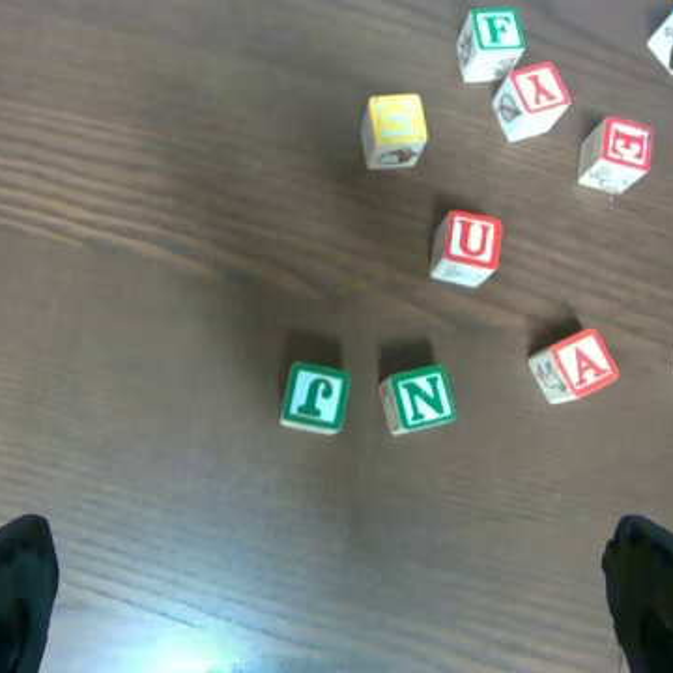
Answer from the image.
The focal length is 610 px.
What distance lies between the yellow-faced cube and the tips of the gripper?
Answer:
Measured at the fingertips, my distance to the yellow-faced cube is 29.7 cm.
